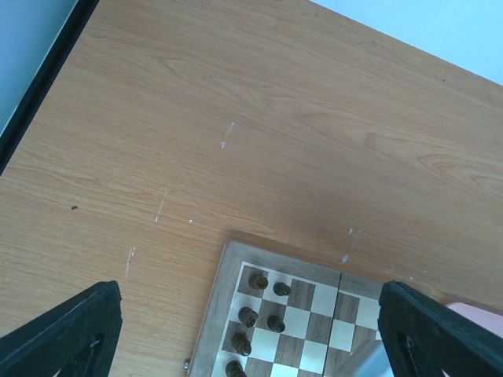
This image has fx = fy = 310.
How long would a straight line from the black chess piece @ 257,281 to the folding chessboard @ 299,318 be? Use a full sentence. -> The actual distance between the black chess piece @ 257,281 and the folding chessboard @ 299,318 is close to 7.2 centimetres.
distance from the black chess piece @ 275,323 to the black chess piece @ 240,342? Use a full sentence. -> The estimated distance from the black chess piece @ 240,342 to the black chess piece @ 275,323 is 4.1 centimetres.
